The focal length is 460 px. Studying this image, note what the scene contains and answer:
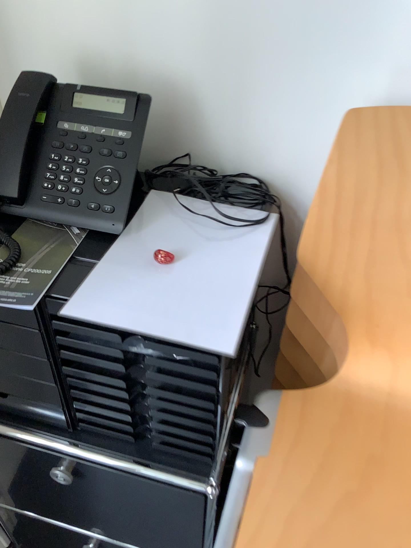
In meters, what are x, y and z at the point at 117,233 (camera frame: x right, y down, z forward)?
(-0.13, -0.05, 0.66)

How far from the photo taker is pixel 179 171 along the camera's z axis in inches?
29.8

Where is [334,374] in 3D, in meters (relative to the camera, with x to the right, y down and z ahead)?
(0.23, 0.19, 0.81)

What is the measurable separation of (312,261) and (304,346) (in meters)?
0.22

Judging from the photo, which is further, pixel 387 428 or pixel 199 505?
pixel 199 505

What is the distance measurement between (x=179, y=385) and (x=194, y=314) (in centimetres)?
14

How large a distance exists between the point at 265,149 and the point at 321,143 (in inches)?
3.6

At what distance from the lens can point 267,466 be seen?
61 centimetres

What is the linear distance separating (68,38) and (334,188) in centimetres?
50

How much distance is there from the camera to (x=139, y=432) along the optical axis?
74 centimetres

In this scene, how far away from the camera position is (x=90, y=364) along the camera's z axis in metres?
0.67

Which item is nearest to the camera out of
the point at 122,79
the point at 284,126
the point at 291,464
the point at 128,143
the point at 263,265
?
the point at 291,464

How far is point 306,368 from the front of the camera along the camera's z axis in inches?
34.6

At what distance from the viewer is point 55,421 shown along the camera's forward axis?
76 centimetres

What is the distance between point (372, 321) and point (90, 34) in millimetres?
645

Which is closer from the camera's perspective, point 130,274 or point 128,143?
point 130,274

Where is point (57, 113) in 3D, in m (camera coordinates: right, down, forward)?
(-0.22, -0.23, 0.67)

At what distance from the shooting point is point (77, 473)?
793 mm

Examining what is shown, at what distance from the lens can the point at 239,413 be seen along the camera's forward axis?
0.70 meters

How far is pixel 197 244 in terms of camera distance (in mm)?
650

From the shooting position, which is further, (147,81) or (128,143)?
(147,81)

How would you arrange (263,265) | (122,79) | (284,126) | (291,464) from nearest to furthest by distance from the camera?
1. (291,464)
2. (284,126)
3. (122,79)
4. (263,265)

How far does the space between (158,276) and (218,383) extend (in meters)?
0.46
